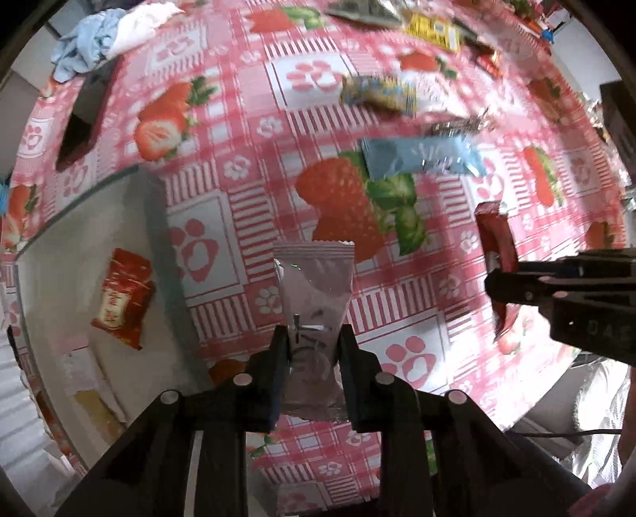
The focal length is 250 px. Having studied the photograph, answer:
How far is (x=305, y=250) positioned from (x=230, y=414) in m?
0.09

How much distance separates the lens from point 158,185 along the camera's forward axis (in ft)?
0.46

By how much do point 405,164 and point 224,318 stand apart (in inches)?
6.32

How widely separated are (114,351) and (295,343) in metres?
0.16

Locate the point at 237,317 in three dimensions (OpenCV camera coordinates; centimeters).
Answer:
(-5.0, 3.0, 15.5)

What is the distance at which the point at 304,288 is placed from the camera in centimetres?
11.9

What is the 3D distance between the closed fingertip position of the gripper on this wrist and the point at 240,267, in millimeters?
65

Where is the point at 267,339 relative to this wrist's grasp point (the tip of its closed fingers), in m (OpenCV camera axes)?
(-0.030, 0.010, 0.025)

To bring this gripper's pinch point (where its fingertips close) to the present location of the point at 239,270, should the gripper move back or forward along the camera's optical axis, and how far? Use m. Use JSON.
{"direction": "forward", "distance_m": 0.024}

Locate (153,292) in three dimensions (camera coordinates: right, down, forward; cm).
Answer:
(-11.1, 1.4, 14.4)

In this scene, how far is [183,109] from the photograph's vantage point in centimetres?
15.1

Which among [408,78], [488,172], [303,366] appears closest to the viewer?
[303,366]

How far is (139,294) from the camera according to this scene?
134 millimetres

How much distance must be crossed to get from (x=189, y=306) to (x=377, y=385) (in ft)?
0.44

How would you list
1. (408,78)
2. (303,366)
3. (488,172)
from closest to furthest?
(303,366) → (408,78) → (488,172)

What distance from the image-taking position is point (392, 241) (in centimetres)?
15.9

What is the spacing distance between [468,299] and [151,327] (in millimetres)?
238

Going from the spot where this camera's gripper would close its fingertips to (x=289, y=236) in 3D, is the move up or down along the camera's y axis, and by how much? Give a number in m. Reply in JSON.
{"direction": "up", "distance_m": 0.057}

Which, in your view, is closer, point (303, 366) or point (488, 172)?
point (303, 366)

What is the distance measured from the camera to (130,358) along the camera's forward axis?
14.2 centimetres

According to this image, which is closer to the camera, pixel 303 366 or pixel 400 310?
pixel 303 366

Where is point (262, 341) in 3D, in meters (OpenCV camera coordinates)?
(-0.034, 0.046, 0.156)

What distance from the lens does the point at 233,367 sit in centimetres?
15.4

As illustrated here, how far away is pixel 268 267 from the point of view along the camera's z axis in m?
0.15

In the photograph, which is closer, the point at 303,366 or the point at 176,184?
the point at 303,366

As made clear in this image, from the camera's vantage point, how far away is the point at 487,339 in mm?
163

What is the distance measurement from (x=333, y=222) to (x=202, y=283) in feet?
0.32
